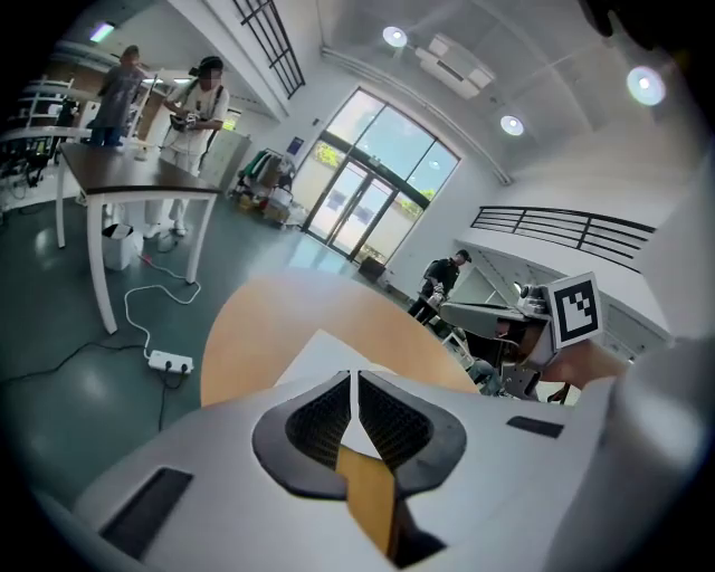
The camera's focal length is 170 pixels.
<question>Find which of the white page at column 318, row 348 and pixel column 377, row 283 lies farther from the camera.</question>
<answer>Pixel column 377, row 283 is further away.</answer>
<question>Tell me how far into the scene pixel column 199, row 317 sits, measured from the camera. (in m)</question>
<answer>Roughly 0.93 m from the viewpoint.</answer>
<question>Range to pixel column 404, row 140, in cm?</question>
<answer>Somewhere near 344 cm.</answer>
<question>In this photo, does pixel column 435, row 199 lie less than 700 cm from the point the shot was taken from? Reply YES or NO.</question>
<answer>YES</answer>
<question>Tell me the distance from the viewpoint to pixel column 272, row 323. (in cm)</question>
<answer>The depth is 32 cm.</answer>
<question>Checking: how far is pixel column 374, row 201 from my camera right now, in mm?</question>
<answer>Close to 4136 mm.</answer>
